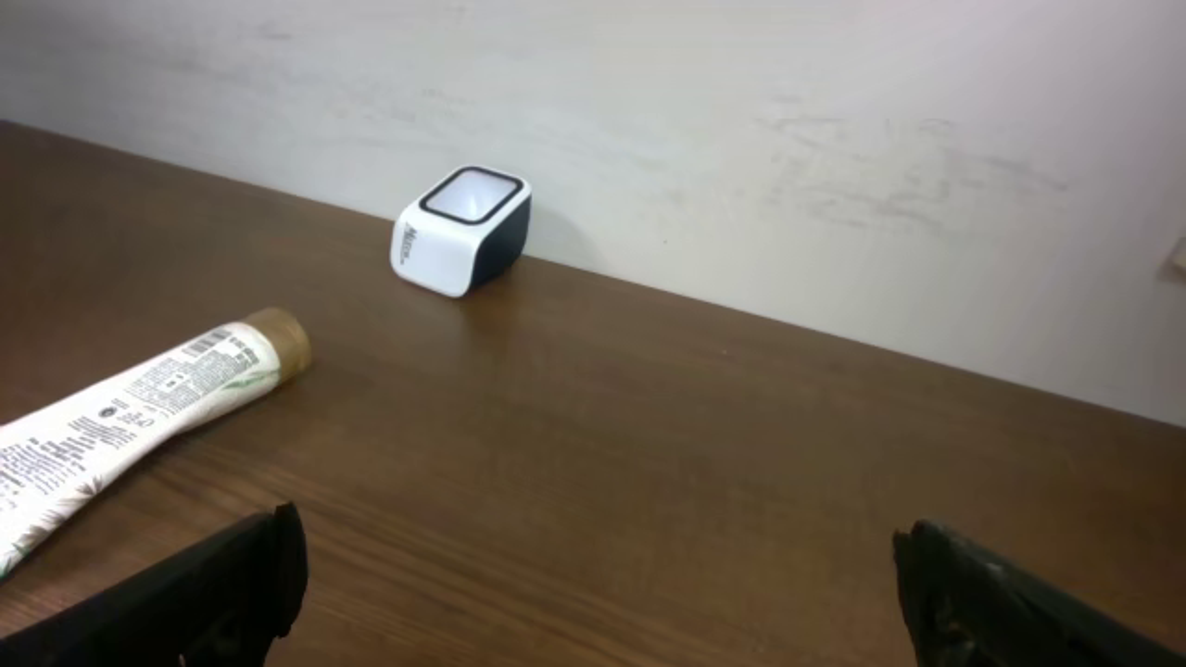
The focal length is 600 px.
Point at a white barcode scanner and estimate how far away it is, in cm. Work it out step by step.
Position in the image: (458, 239)
Edges: (405, 277), (527, 184)
Apparent size = √((527 − 405)² + (277 − 184)²) = 153 px
Actual size ≈ 14.6 cm
Depth = focal length × actual size / apparent size = 600 × 14.6 / 153 = 57.3 cm
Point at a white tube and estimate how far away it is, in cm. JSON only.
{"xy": [71, 445], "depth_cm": 27.1}
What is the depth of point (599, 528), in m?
0.34
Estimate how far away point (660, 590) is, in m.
0.30
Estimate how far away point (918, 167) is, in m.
0.53
